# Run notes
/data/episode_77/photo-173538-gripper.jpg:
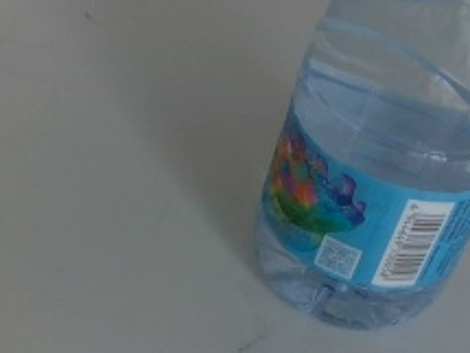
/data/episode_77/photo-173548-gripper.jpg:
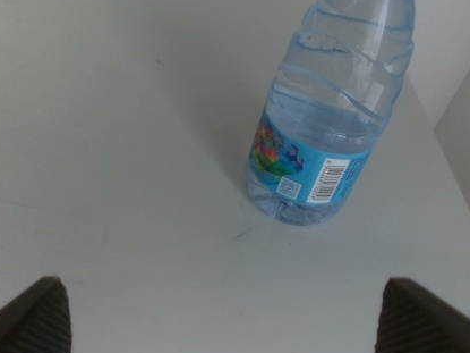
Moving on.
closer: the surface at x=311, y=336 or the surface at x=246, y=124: The surface at x=311, y=336.
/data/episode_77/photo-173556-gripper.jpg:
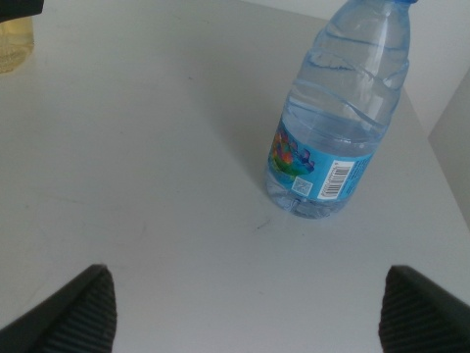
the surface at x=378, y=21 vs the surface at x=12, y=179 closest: The surface at x=378, y=21.
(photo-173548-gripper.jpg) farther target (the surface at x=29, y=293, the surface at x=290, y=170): The surface at x=290, y=170.
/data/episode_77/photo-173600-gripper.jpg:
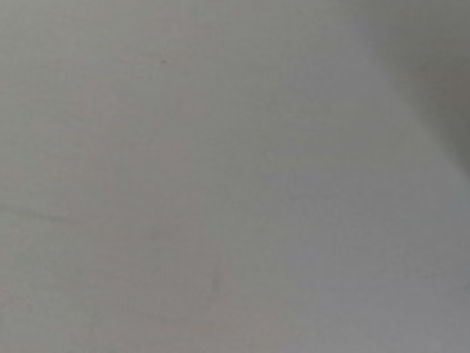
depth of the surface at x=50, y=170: 30.5 cm.
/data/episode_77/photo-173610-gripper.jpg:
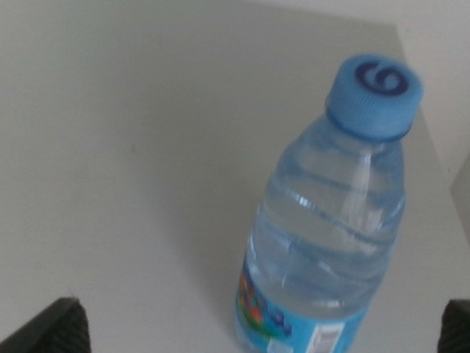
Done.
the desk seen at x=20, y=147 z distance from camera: 37.9 cm.
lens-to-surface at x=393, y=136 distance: 20.8 cm.
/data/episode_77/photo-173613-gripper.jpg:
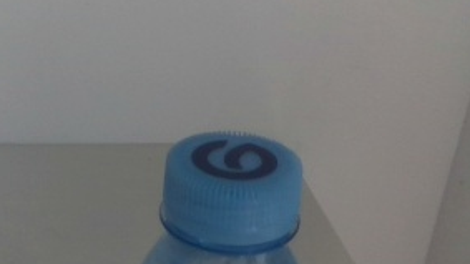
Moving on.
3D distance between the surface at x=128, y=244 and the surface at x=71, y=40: 16.2 cm.
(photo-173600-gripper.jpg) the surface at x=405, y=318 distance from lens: 27.5 cm.
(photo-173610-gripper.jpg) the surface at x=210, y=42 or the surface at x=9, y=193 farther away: The surface at x=210, y=42.
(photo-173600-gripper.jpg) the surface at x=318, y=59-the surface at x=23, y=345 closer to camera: The surface at x=23, y=345.
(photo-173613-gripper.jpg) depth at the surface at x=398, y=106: 57.5 cm.
